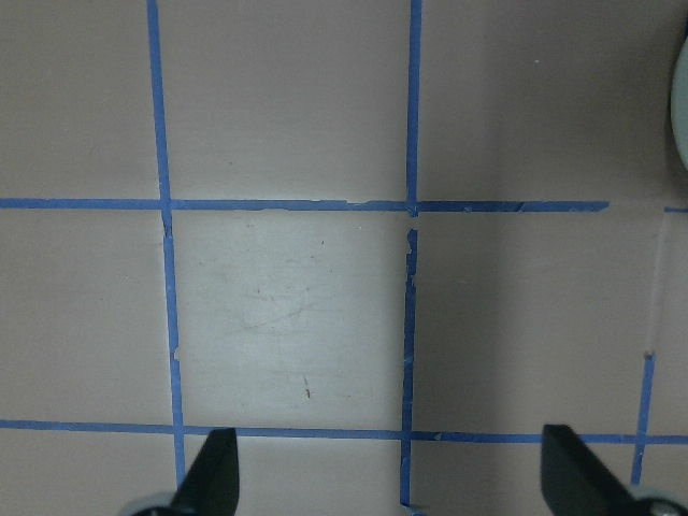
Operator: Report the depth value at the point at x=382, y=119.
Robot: 45.6cm
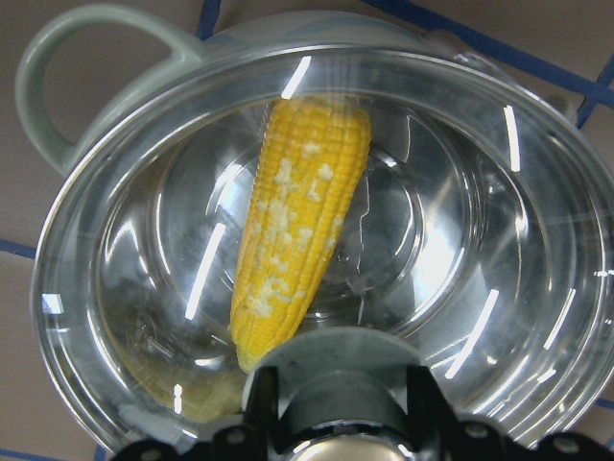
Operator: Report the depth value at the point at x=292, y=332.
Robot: 25.4cm
